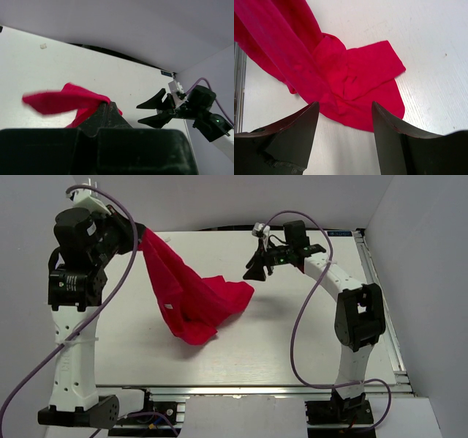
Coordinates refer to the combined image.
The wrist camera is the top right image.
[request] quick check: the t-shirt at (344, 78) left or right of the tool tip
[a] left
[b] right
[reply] [a]
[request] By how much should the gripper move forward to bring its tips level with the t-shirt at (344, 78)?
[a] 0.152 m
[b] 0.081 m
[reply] [a]
